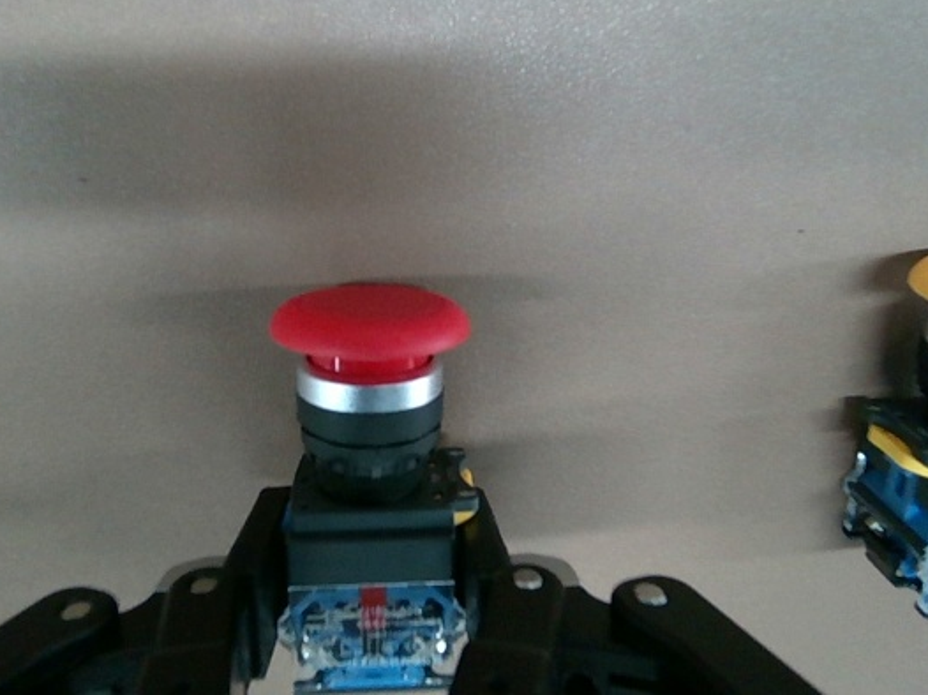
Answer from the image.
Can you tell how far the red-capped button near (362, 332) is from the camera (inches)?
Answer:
It's roughly 4.9 inches from the lens.
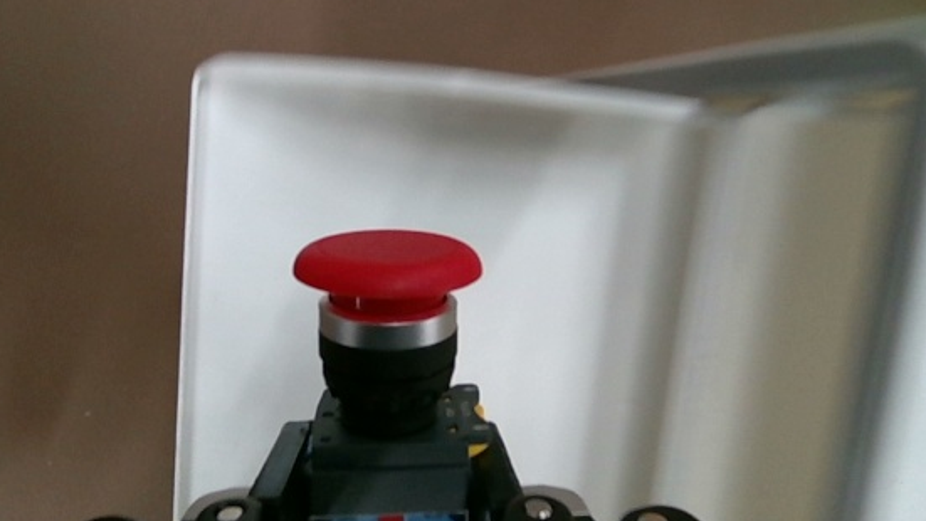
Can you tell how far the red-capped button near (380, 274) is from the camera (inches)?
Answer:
It's roughly 5.0 inches from the lens.
